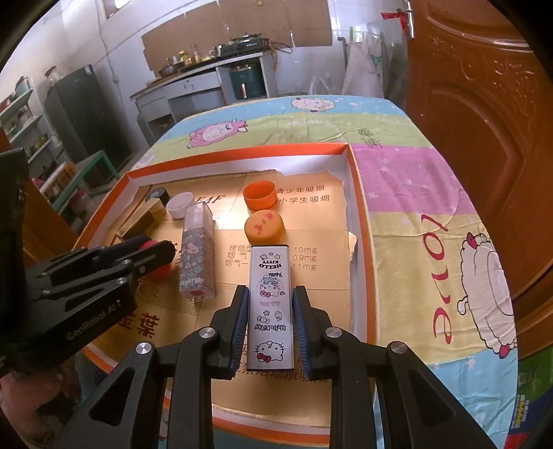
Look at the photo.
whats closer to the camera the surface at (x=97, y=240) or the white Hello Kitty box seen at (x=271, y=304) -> the white Hello Kitty box seen at (x=271, y=304)
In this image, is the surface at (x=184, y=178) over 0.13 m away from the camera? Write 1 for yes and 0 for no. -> 1
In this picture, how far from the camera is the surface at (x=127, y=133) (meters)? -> 2.060 m
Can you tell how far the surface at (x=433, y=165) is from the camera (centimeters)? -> 20.2 cm
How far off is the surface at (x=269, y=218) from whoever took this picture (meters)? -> 0.158 m
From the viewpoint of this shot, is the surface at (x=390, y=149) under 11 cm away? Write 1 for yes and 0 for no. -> 0
